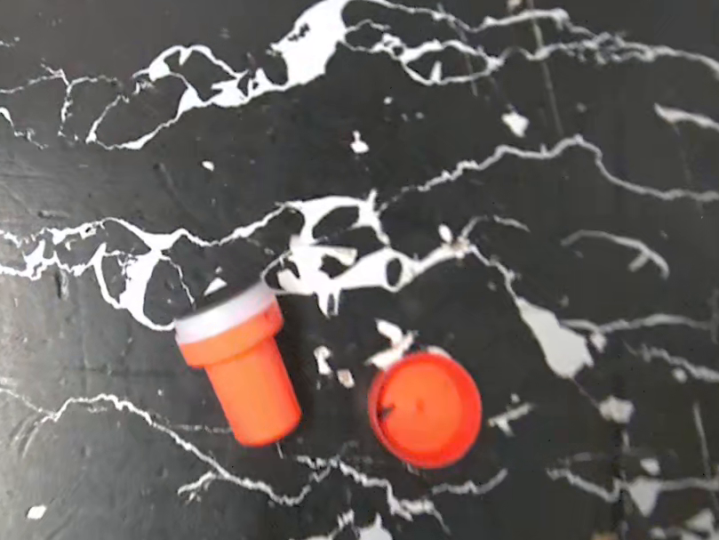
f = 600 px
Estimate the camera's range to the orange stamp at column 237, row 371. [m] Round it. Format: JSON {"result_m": 0.14}
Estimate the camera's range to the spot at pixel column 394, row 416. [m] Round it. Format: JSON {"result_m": 0.16}
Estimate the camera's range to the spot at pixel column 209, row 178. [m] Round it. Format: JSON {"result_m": 0.16}
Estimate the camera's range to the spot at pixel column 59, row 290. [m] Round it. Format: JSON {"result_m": 0.14}
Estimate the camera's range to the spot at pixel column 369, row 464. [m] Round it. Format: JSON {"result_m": 0.16}
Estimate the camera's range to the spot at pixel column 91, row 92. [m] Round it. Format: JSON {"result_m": 0.15}
